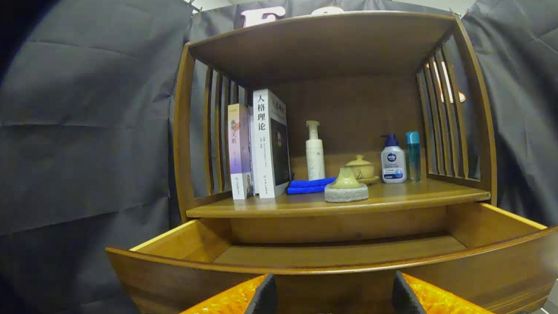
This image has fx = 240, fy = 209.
[request] Is the drawer at 340,276 more remote from the camera than the slim teal bottle at 412,155?
[reply] no
[request] The folded blue cloth at 309,186 — depth, in centimeters? Digits only.
[reply] 53.6
[request] whats closer to the camera the lidded yellowish dish at 361,168 or the wooden cabinet at 333,129
[reply] lidded yellowish dish
[request] Tell me how far it is between the drawer at 340,276 and the white pump bottle at 315,151. I need it in centimeters. Digits only.
[reply] 47.9
[request] Which is nearer to the camera, would you say: point 141,194 or the white pump bottle at 315,151?
[reply] white pump bottle at 315,151
[request] Depth estimate for point 212,154, please. I need it in centimeters. Digits only.
[reply] 57.3
[request] Looking at this photo, is point 446,106 or point 353,259 farther from where the picture was taken?
[reply] point 446,106
[request] Checking: how far is point 467,201 from my camera right now, in centimeters? Digits only.
[reply] 28.4
